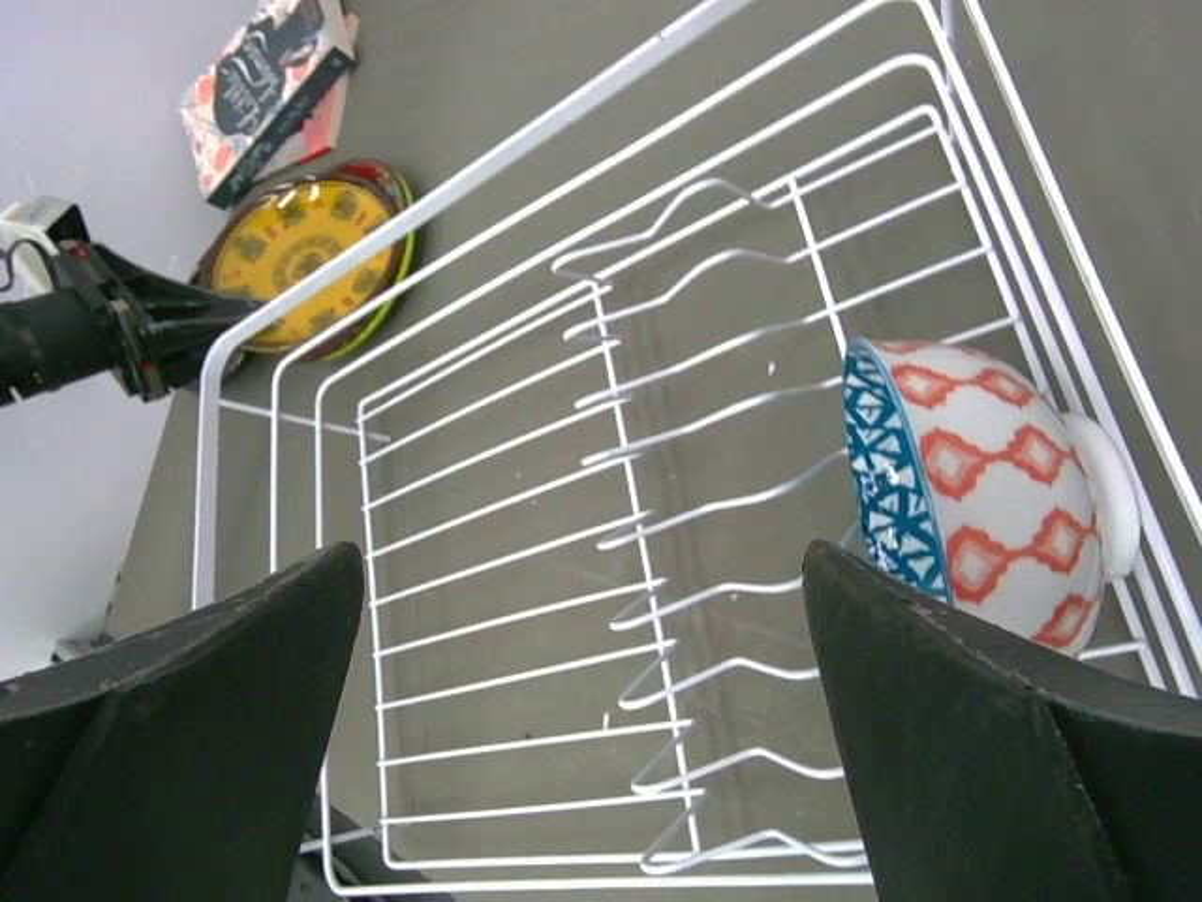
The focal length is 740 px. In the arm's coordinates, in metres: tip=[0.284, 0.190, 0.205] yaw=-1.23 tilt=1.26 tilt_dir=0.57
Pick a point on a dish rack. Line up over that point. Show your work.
Dish rack: pixel (620, 470)
Going straight down, the gripper lands at: (852, 630)
Offset right in the image ~ -0.109 m
Offset up in the image ~ 0.085 m
Image right, in the arm's axes = (cos(yaw), sin(yaw)) = (cos(-1.23), sin(-1.23)) = (0.334, -0.942)
Image up, in the arm's axes = (-sin(yaw), cos(yaw)) = (0.942, 0.334)
Move = offset right * image right + offset up * image up = -0.109 * (0.334, -0.942) + 0.085 * (0.942, 0.334) = (0.044, 0.131) m
New position = tip + move = (0.284, 0.190) + (0.044, 0.131) = (0.328, 0.321) m
Length of the move = sqrt(0.044**2 + 0.131**2) = 0.138 m
Lined up before the move (within 0.02 m)? 0.138 >= 0.02, so no
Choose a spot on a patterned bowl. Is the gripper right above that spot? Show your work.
Patterned bowl: pixel (979, 498)
Going straight down, the gripper lands at: (852, 630)
Offset right in the image ~ 0.067 m
Offset up in the image ~ 0.018 m
Image right, in the arm's axes = (cos(yaw), sin(yaw)) = (cos(-1.23), sin(-1.23)) = (0.334, -0.942)
Image up, in the arm's axes = (-sin(yaw), cos(yaw)) = (0.942, 0.334)
Move = offset right * image right + offset up * image up = 0.067 * (0.334, -0.942) + 0.018 * (0.942, 0.334) = (0.039, -0.057) m
New position = tip + move = (0.284, 0.190) + (0.039, -0.057) = (0.323, 0.133) m
Length of the move = sqrt(0.039**2 + (-0.057)**2) = 0.069 m
Lined up (within 0.02 m)? 0.069 >= 0.02, so no
